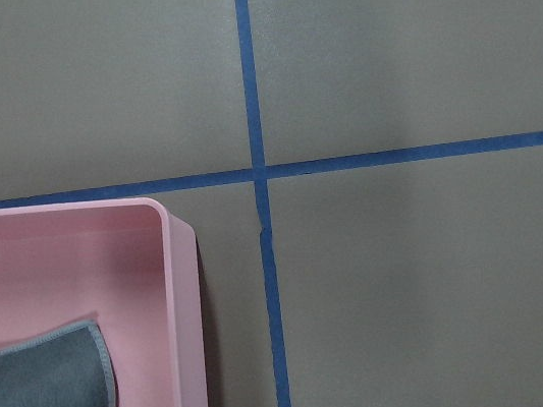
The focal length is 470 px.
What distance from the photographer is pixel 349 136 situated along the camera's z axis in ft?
1.20

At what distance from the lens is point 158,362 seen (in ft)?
1.18

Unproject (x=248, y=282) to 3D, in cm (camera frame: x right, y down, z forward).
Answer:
(-1.8, 6.1, 36.2)

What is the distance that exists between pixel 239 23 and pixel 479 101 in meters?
0.20

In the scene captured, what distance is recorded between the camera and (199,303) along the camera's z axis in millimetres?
354

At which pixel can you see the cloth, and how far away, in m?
[32,400], 0.338 m

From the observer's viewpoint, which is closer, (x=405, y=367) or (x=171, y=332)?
(x=171, y=332)

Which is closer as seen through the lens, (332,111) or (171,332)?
(171,332)

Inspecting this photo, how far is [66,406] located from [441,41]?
39.3 centimetres

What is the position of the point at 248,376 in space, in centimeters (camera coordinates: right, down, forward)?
(-1.8, 13.2, 35.6)

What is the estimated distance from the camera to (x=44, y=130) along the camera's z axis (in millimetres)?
384

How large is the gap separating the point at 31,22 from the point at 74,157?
12.3cm

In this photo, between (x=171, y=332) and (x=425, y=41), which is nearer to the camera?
(x=171, y=332)

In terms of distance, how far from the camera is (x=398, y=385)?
0.35 metres

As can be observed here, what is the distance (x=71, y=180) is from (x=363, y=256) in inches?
9.44

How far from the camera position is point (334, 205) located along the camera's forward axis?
36.2 centimetres

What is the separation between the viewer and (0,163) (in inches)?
15.12

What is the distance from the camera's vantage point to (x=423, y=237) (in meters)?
0.36
